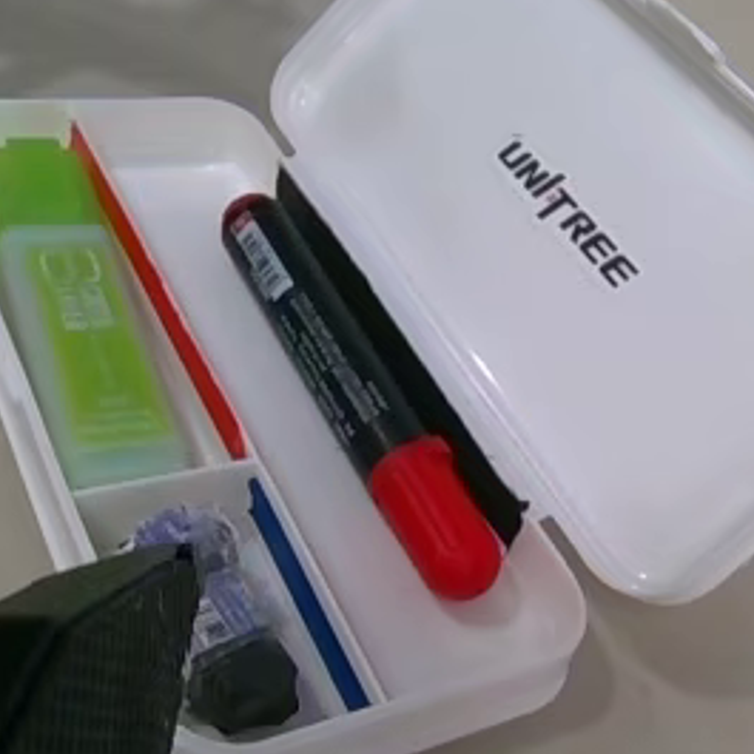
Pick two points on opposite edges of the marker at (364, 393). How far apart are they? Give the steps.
Real size: about 1.7 cm
Opposite edges: (324, 417), (391, 378)
Size in the image = sqrt((391 - 324)^2 + (417 - 378)^2) = 78 px
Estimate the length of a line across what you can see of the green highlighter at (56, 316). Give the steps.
Real size: about 2.6 cm
Opposite edges: (11, 332), (127, 293)
Size in the image = sqrt((127 - 11)^2 + (332 - 293)^2) = 122 px
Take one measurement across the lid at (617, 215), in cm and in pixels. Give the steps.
Real size: about 9.2 cm
Opposite edges: (448, 393), (745, 82)
Size in the image = sqrt((745 - 448)^2 + (393 - 82)^2) = 430 px
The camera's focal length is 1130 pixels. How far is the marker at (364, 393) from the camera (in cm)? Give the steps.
Depth = focal length * real size / size in the image = 1130 * 1.7 / 78 = 24.6 cm
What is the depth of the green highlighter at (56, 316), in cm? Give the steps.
Depth = focal length * real size / size in the image = 1130 * 2.6 / 122 = 24.1 cm
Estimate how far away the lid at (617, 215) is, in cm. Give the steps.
Depth = focal length * real size / size in the image = 1130 * 9.2 / 430 = 24.2 cm
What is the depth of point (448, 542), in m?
0.225
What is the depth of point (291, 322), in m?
0.263
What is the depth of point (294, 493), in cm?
24.4
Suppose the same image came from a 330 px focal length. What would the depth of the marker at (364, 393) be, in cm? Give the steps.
Depth = focal length * real size / size in the image = 330 * 1.7 / 78 = 7.2 cm
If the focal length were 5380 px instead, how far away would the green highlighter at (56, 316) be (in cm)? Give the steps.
Depth = focal length * real size / size in the image = 5380 * 2.6 / 122 = 114.7 cm
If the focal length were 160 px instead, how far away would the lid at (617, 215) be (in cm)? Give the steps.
Depth = focal length * real size / size in the image = 160 * 9.2 / 430 = 3.4 cm
